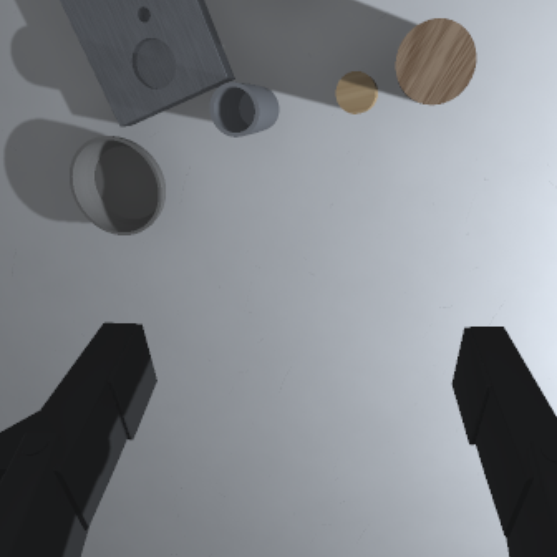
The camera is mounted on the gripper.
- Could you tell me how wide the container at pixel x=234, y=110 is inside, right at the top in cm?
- ~3.0 centimeters
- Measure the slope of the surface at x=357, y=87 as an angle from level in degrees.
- ~0 degrees
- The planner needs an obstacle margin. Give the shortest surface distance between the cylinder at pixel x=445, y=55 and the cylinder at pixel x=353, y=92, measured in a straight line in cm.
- ~1.6 centimeters
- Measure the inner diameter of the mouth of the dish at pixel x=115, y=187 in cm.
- ~7.9 centimeters
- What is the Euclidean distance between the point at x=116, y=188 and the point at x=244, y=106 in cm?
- ~14.3 centimeters
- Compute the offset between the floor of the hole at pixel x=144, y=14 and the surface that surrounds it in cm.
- ~1.4 centimeters
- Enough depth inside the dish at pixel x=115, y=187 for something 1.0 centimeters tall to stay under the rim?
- Yes
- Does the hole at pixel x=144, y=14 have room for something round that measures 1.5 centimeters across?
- No
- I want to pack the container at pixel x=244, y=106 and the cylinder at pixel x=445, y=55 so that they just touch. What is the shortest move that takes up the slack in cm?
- ~9.5 centimeters
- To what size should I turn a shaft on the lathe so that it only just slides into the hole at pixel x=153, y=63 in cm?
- ~3.7 centimeters
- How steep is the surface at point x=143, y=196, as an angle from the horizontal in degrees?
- ~0 degrees
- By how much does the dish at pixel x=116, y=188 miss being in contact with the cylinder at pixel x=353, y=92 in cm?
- ~16.2 centimeters
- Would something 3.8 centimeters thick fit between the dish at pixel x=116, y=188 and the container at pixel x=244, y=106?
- Yes
